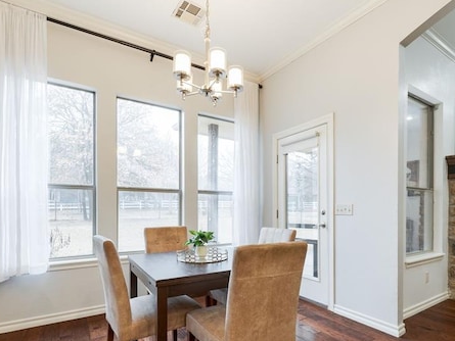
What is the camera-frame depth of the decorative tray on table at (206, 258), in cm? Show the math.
Edges: (177, 257), (227, 253)
Actual size across the line of sight ≈ 38.6 cm
Apparent size = √((227 − 177)² + (257 − 253)²) = 50 px
Focal length ≈ 270 px
Depth = focal length × actual size / apparent size = 270 × 38.6 / 50 = 208.4 cm
